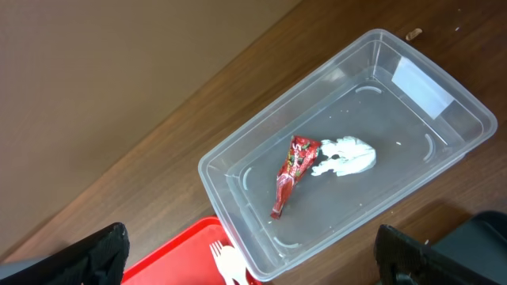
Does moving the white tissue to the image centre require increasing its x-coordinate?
No
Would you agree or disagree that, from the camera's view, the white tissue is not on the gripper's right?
Disagree
